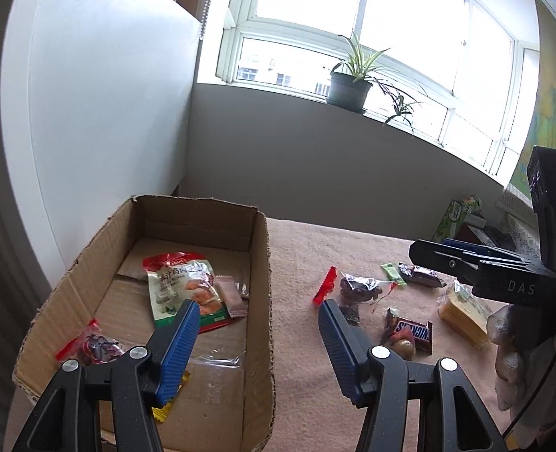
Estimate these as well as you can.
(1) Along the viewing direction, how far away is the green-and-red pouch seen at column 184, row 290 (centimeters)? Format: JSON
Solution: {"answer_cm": 22.0}
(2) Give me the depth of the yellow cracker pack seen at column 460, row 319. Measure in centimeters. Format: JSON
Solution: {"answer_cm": 26.0}
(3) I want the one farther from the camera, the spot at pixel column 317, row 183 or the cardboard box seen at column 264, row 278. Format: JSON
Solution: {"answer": "spot at pixel column 317, row 183"}
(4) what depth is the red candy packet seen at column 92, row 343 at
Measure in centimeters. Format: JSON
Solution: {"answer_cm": 12.5}
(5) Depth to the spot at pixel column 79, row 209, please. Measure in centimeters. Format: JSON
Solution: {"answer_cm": 23.6}
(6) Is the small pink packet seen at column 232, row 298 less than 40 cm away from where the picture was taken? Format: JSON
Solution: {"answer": true}
